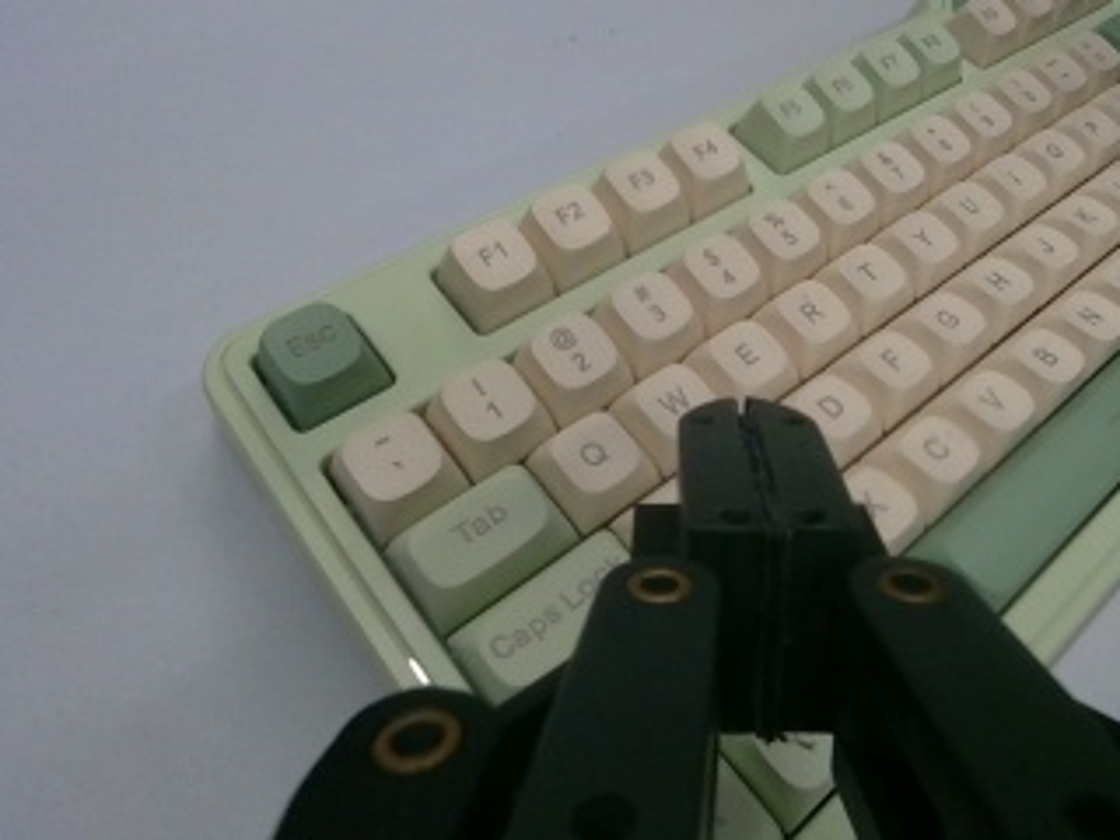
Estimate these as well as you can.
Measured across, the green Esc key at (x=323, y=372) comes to 2 cm.
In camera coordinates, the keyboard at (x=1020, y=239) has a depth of 18 cm.
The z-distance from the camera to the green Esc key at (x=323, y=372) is 13 cm.
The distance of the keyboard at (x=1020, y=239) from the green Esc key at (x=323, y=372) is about 16 cm.
